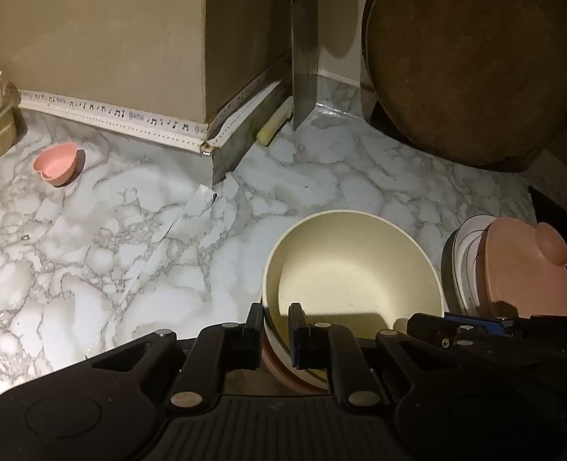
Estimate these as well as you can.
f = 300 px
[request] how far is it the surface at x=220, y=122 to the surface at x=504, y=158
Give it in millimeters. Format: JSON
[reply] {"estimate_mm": 463}
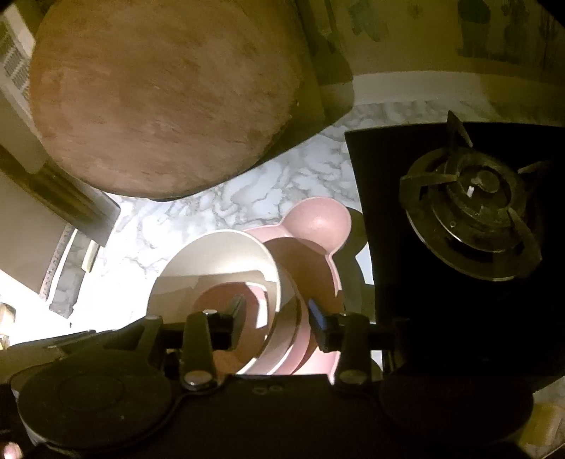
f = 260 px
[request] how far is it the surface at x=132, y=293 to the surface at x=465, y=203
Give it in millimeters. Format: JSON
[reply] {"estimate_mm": 448}
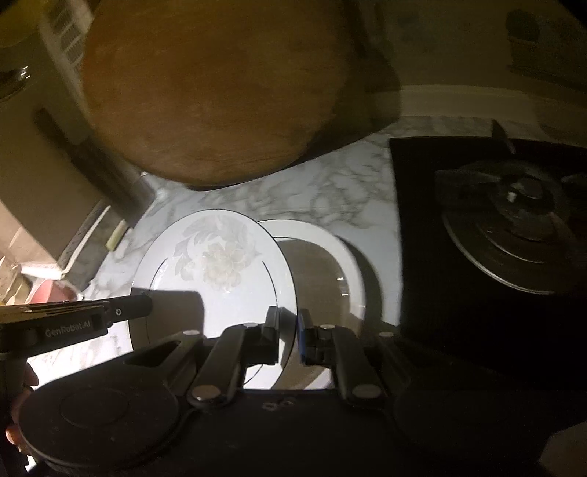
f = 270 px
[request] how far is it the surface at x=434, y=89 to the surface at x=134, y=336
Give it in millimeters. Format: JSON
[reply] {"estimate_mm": 550}
